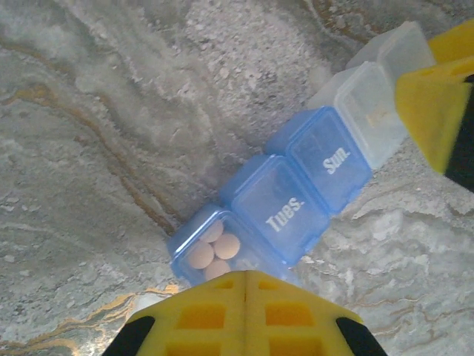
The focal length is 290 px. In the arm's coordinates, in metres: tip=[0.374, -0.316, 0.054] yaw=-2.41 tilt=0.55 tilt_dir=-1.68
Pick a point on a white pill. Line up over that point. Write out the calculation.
White pill: at (201, 256)
Going straight down, the gripper lands at: (232, 275)
Error right in the picture ≈ -0.010 m
Error up in the picture ≈ 0.008 m
Picture right, in the arm's axes = (cos(yaw), sin(yaw)) = (cos(-2.41), sin(-2.41)) = (-0.744, -0.668)
Picture up, in the arm's axes = (-sin(yaw), cos(yaw)) = (0.668, -0.744)
Move = error right × picture right + error up × picture up = -0.010 × (-0.744, -0.668) + 0.008 × (0.668, -0.744) = (0.013, 0.001) m
Target = tip + move = (0.374, -0.316) + (0.013, 0.001) = (0.387, -0.315) m
Distance to move = √(0.013² + 0.001²) = 0.013 m
Lined up before moving (within 0.02 m)? 0.013 < 0.02, so yes
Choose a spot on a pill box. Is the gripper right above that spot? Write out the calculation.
Pill box: at (316, 142)
Going straight down, the gripper lands at: (232, 275)
Error right in the picture ≈ 0.036 m
Error up in the picture ≈ 0.046 m
Picture right, in the arm's axes = (cos(yaw), sin(yaw)) = (cos(-2.41), sin(-2.41)) = (-0.744, -0.668)
Picture up, in the arm's axes = (-sin(yaw), cos(yaw)) = (0.668, -0.744)
Move = error right × picture right + error up × picture up = 0.036 × (-0.744, -0.668) + 0.046 × (0.668, -0.744) = (0.004, -0.058) m
Target = tip + move = (0.374, -0.316) + (0.004, -0.058) = (0.378, -0.374) m
Distance to move = √(0.004² + (-0.058)²) = 0.058 m
Lined up (within 0.02 m)? 0.058 ≥ 0.02, so no
